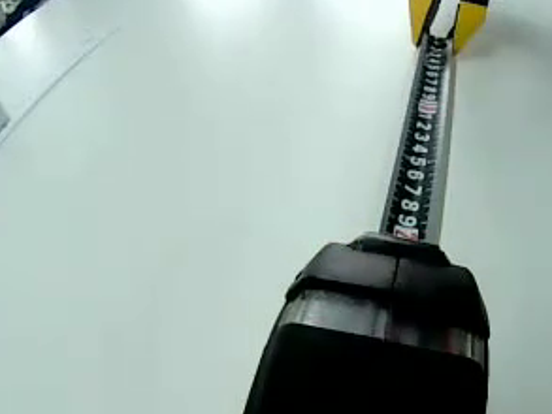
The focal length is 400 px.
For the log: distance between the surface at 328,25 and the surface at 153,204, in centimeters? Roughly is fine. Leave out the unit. 24
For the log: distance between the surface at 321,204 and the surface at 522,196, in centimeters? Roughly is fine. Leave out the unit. 11
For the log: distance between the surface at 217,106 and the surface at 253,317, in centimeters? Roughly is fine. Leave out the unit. 16
